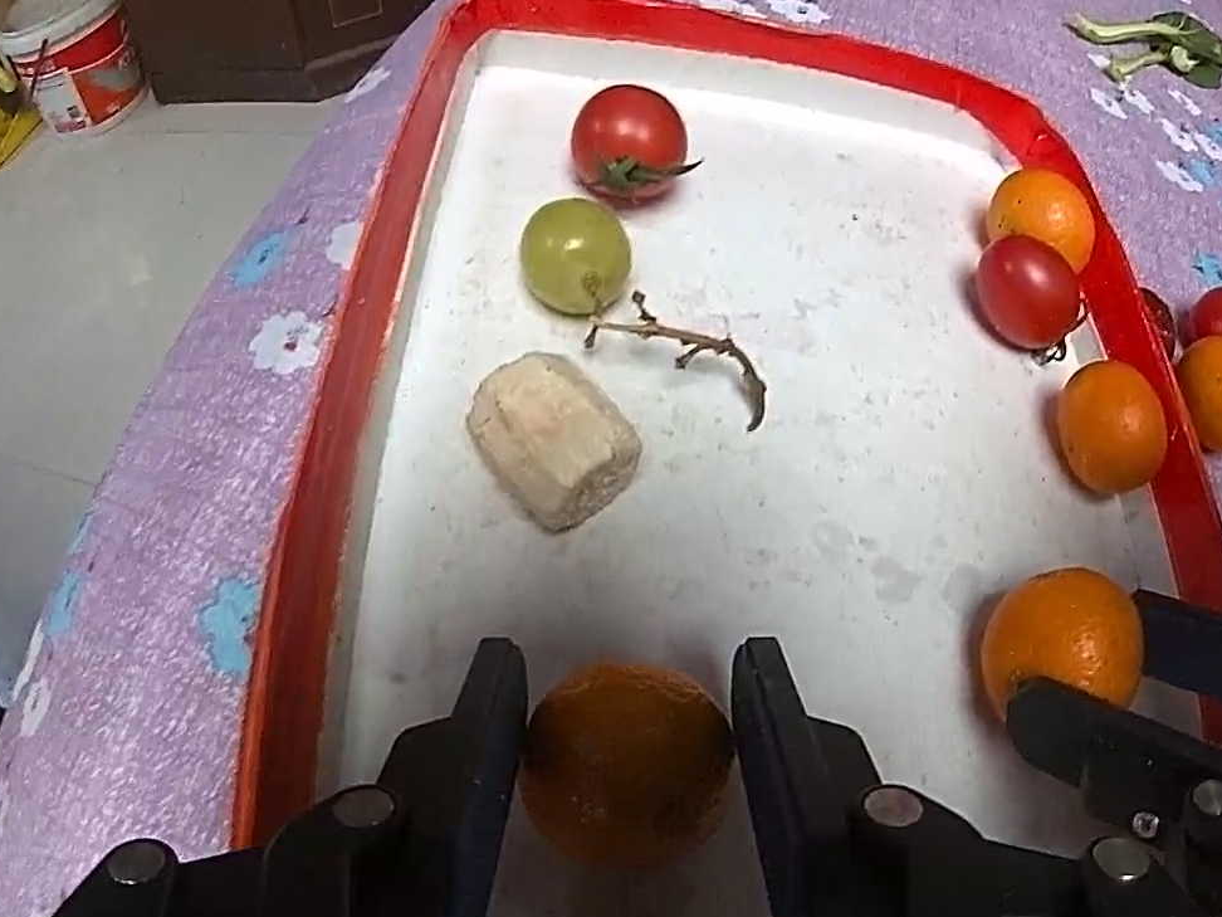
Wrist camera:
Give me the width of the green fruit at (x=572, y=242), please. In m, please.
0.025 metres.

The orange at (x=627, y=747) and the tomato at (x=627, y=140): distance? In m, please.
0.143 metres.

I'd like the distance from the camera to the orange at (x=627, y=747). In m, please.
0.109 metres.

